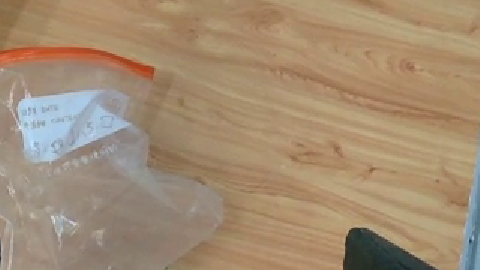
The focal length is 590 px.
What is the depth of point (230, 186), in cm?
56.9
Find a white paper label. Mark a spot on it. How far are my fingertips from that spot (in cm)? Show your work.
Where the fingertips would meet: at (169, 242), depth ≈ 14.9 cm
White paper label: at (57, 123), depth ≈ 46.7 cm
Ahead = object depth - fingertip depth = 46.7 - 14.9 = 31.8 cm
Right of the fingertips ≈ -10.4 cm
Down from the fingertips ≈ -5.3 cm
Total distance = √(ahead² + right² + down²) = √(31.8² + (-10.4)² + (-5.3)²) = 33.9 cm
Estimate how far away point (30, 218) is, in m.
0.464
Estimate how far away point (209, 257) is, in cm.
55.0
